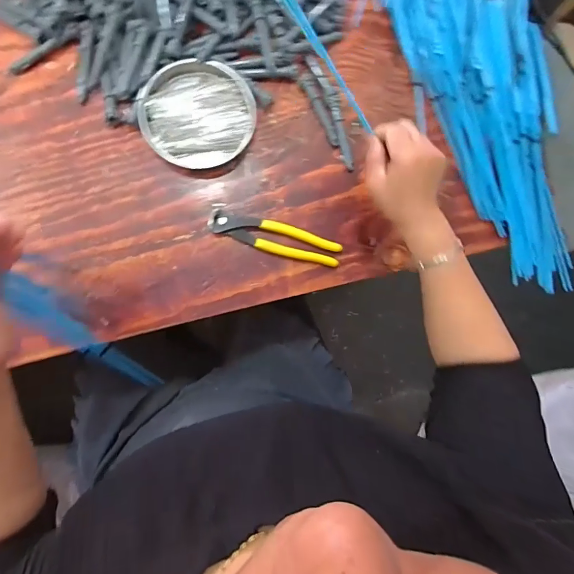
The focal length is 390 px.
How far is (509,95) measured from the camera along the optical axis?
0.500 m

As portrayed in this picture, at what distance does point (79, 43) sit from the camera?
49.5 cm

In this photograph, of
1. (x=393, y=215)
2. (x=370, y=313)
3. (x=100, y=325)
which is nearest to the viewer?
(x=393, y=215)

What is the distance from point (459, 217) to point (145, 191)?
1.371 feet

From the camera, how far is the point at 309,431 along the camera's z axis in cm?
31.5

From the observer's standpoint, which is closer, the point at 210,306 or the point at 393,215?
the point at 393,215

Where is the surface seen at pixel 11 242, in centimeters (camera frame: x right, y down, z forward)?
(-19.5, -3.1, 28.1)

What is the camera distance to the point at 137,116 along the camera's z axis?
0.481m

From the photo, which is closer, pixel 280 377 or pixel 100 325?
pixel 100 325

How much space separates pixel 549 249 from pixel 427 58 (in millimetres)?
310

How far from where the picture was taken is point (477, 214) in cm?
53.5

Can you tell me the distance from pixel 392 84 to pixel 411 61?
3.5 centimetres

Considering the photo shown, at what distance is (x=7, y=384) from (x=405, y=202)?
0.390 m

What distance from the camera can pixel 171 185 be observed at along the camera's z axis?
19.70 inches

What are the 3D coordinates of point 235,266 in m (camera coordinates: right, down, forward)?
(-0.066, -0.026, 0.506)

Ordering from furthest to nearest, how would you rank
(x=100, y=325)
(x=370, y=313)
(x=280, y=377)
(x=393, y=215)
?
(x=370, y=313), (x=280, y=377), (x=100, y=325), (x=393, y=215)

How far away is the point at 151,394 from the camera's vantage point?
63.0cm

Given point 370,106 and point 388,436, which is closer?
point 388,436

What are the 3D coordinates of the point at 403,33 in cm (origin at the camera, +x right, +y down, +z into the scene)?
(15.5, -33.8, 52.5)

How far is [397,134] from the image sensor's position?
1.287 feet

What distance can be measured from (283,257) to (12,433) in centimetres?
32.3

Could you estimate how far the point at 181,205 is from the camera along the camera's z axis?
502 millimetres

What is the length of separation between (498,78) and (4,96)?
614 mm
